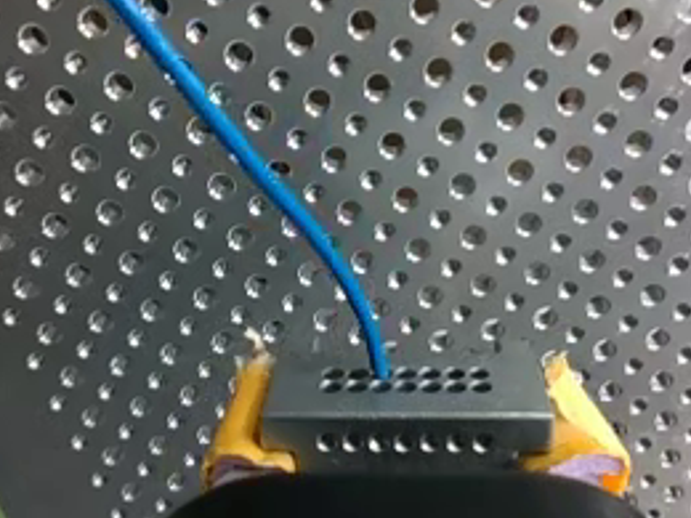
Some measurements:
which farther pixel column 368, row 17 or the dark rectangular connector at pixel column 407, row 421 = Pixel column 368, row 17
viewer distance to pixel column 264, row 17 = 0.256 m
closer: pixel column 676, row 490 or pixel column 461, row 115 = Pixel column 461, row 115
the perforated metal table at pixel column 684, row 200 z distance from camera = 0.275 m
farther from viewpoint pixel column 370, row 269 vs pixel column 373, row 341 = Pixel column 370, row 269
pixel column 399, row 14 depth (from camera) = 0.249 m
